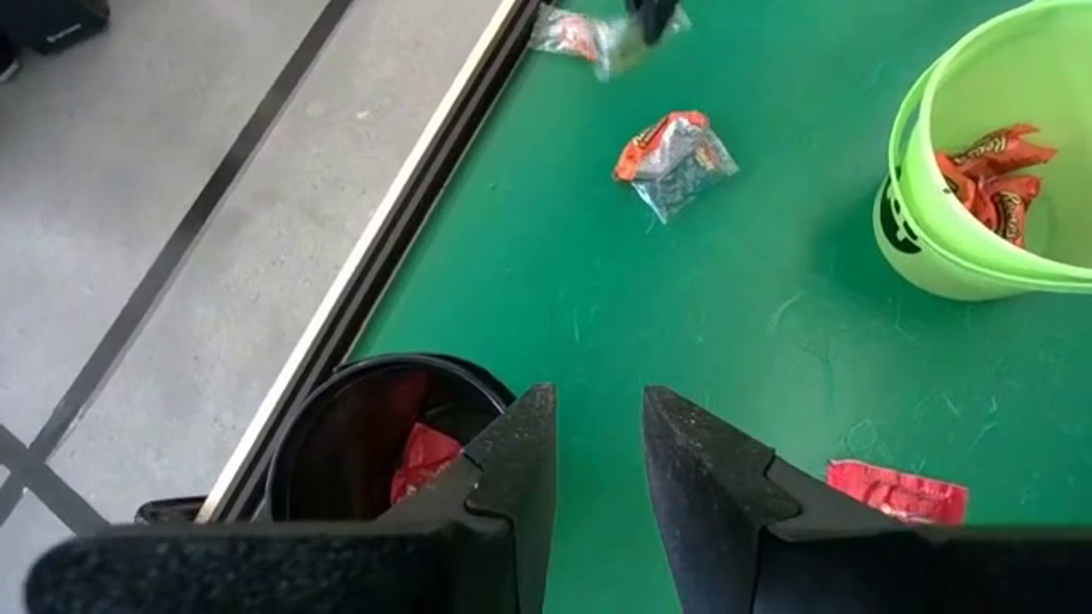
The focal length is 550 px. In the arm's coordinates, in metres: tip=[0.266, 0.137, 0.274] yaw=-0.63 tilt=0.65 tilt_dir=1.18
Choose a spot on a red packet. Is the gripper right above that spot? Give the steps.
Red packet: at (911, 497)
Going straight down, the gripper lands at: (643, 454)
Gap right in the image: about 0.162 m
Gap up in the image: about -0.028 m
Image right, in the arm's axes = (cos(yaw), sin(yaw)) = (cos(-0.63), sin(-0.63)) = (0.808, -0.589)
Image up, in the arm's axes = (-sin(yaw), cos(yaw)) = (0.589, 0.808)
Move = gap right * image right + gap up * image up = 0.162 * (0.808, -0.589) + (-0.028) * (0.589, 0.808) = (0.114, -0.118) m
New position = tip + move = (0.266, 0.137) + (0.114, -0.118) = (0.380, 0.019) m
Length of the move = sqrt(0.114^2 + (-0.118)^2) = 0.164 m
Lined up (within 0.02 m)? 0.164 >= 0.02, so no
